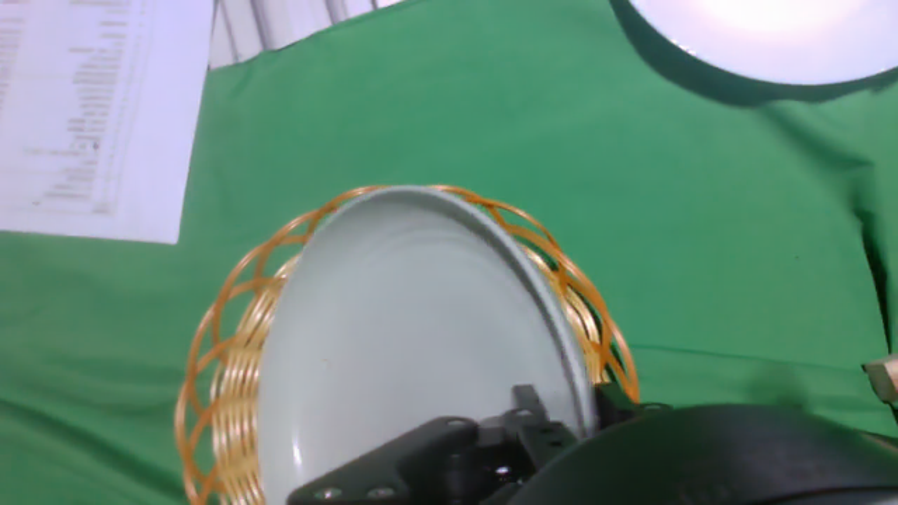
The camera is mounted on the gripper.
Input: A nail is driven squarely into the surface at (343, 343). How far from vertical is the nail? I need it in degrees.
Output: Approx. 22°.
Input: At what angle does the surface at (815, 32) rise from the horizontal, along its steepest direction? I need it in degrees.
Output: Approx. 19°.
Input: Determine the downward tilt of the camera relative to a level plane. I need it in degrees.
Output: Approx. 76°.
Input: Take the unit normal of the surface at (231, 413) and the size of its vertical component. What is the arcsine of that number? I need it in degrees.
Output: Approx. 63°.
